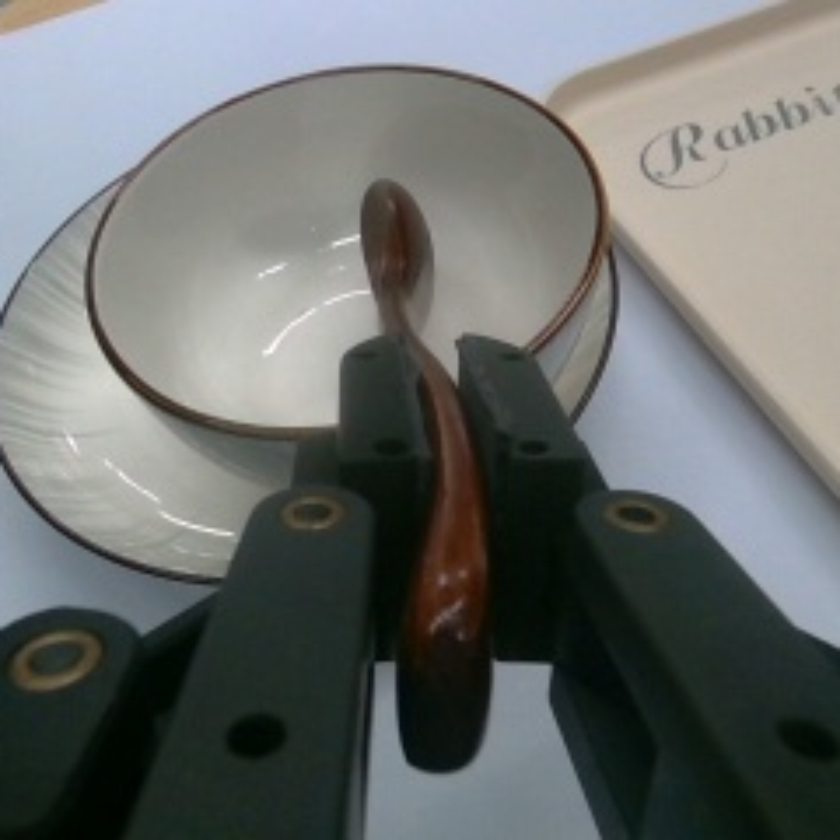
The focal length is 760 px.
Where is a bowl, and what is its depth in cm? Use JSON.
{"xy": [229, 288], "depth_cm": 21.6}
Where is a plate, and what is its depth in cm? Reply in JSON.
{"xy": [141, 481], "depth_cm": 20.7}
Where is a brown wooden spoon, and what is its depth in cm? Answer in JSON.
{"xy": [446, 610], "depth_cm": 7.9}
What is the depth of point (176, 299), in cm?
20.2
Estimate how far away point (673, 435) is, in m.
0.21
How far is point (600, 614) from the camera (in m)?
0.07
